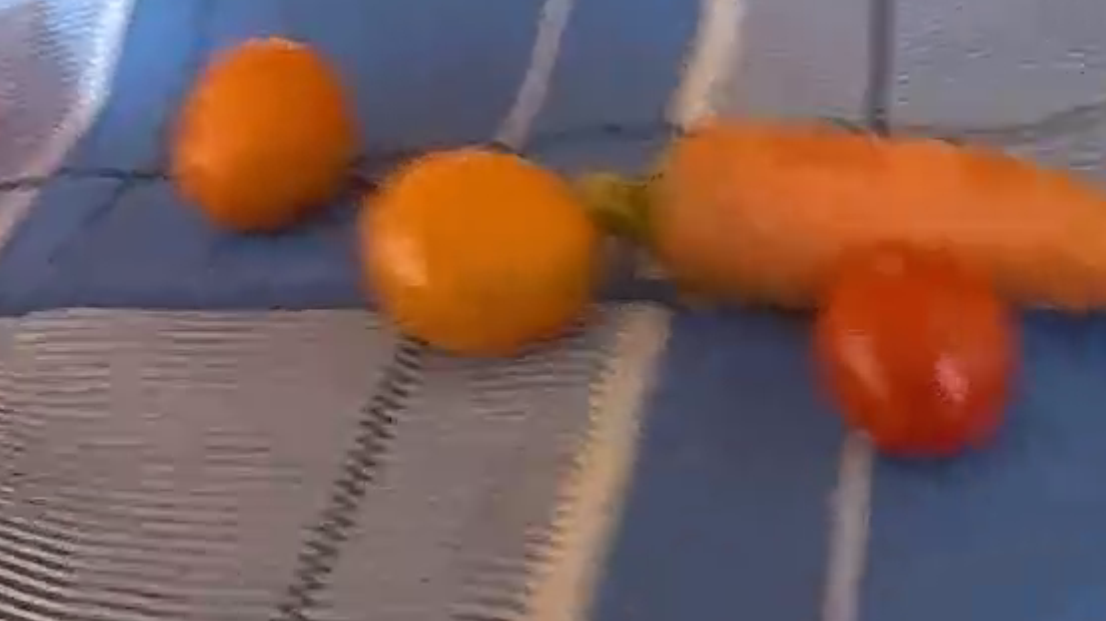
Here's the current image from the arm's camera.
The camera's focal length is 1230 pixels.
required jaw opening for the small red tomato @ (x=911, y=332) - 29 millimeters
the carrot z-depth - 190 millimeters
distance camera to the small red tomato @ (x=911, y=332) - 167 millimeters
